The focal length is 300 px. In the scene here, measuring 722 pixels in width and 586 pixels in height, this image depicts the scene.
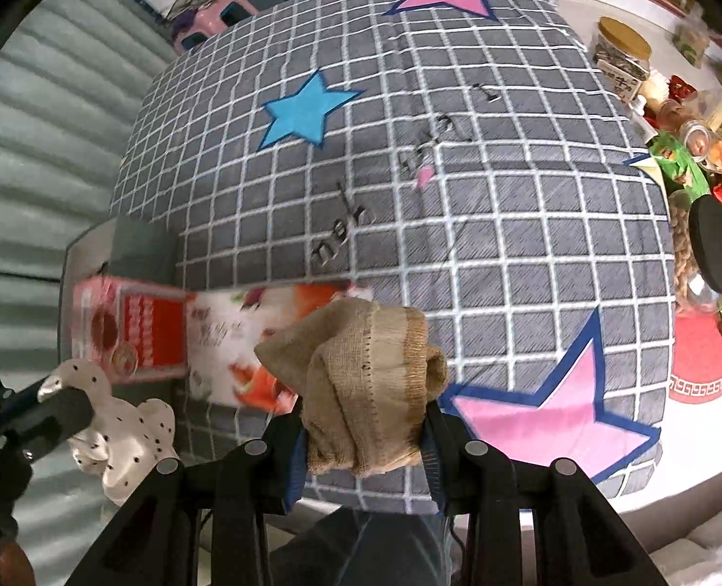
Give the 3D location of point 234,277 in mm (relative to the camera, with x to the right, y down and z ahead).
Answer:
(-133, -18, 297)

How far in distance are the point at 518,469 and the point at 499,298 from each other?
177mm

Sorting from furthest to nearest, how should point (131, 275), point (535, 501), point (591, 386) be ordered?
point (131, 275) → point (591, 386) → point (535, 501)

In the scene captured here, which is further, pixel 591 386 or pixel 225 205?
pixel 225 205

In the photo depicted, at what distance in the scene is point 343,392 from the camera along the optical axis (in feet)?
0.293

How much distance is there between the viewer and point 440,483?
6.7 cm

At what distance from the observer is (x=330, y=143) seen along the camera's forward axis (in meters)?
0.284

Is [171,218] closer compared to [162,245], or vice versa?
[162,245]

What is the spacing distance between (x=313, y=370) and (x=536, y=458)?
21.9cm

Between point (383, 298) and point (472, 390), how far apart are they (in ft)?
0.343

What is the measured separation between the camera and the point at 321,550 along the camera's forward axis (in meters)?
0.348

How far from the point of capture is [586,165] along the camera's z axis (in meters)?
0.207

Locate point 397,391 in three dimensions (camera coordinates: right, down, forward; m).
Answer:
(0.011, 0.031, 0.090)

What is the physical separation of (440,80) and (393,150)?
0.110 meters

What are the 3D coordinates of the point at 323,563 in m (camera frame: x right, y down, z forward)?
(-0.060, 0.406, 0.316)

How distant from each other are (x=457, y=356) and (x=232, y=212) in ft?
0.897

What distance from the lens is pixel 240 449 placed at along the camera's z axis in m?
0.073

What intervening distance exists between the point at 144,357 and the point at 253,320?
0.097 metres

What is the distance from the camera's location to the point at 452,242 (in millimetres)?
239

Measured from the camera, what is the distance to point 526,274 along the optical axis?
219 mm

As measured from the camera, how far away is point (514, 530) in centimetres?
4.3

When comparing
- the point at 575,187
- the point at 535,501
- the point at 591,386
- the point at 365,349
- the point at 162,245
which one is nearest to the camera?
the point at 535,501
